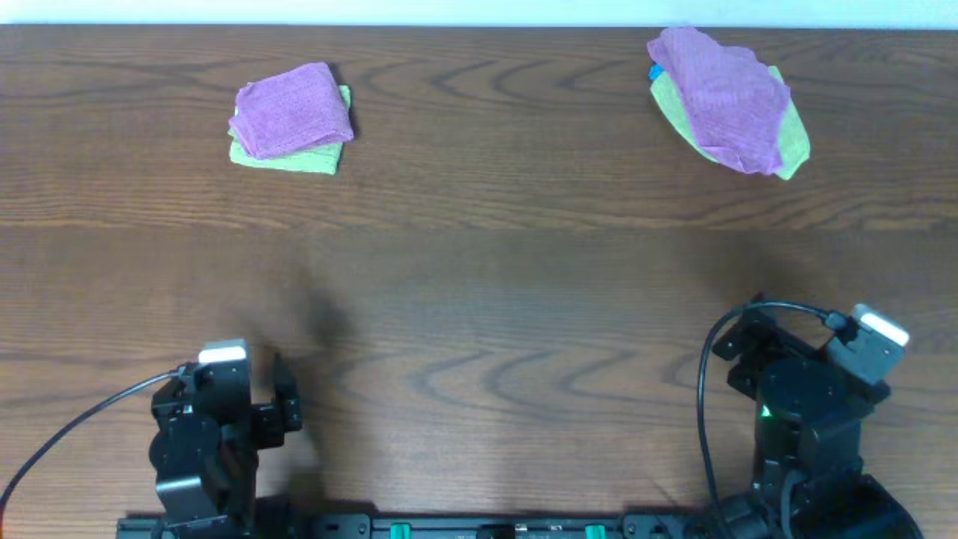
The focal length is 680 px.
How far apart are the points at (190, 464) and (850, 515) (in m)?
0.490
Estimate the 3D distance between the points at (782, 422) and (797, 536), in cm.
8.3
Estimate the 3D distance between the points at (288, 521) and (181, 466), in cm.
19.4
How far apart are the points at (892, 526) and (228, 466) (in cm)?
50.1
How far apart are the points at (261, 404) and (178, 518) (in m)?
0.141
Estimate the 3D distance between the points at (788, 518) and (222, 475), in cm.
44.0
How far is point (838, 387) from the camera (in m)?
0.482
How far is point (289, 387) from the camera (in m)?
0.693
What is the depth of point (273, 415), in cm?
67.5
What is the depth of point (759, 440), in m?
0.518
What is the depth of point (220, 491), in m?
0.564
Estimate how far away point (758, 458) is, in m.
0.544
